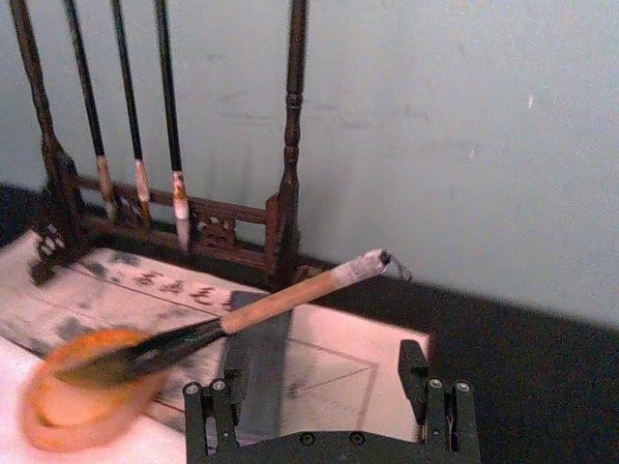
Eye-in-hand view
The spot at pixel (x=51, y=246) is at a depth of 0.406 m.
The camera is separated from the inkstone at (x=57, y=425) by 0.247 m.
A straight line from the inkstone at (x=57, y=425) to the brush at (x=280, y=300) would be 0.169 m long.
